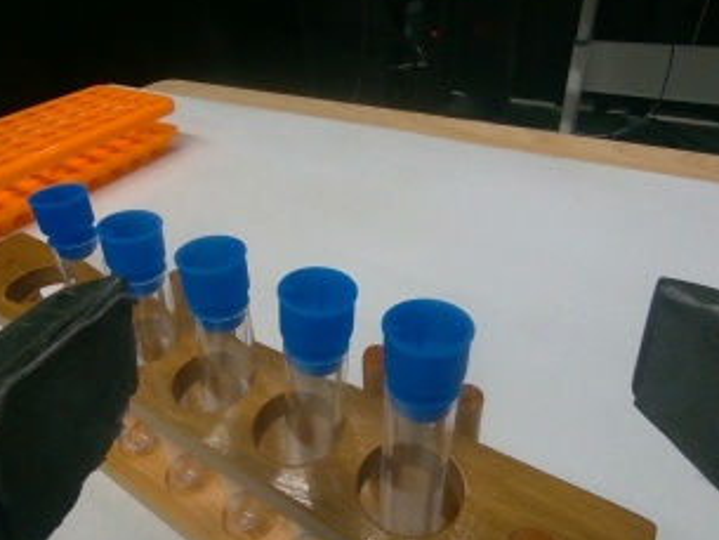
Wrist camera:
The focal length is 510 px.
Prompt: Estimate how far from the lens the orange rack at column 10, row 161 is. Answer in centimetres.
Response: ~37 cm.

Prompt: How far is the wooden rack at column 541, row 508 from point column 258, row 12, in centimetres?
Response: ~173 cm.

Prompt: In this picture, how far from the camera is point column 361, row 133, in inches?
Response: ~19 in.

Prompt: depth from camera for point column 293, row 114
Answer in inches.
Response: ~21 in.

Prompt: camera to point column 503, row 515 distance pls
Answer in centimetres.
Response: ~10 cm.

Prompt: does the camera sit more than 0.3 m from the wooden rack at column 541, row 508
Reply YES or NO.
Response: NO.

